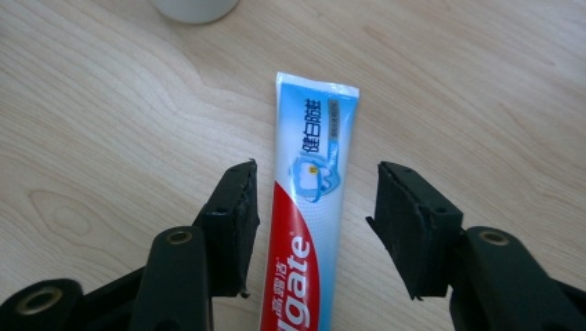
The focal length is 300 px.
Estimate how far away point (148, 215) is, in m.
0.18
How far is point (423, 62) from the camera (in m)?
0.23
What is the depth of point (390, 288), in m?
0.18
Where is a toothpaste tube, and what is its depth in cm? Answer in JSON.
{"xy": [315, 104], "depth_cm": 19.6}
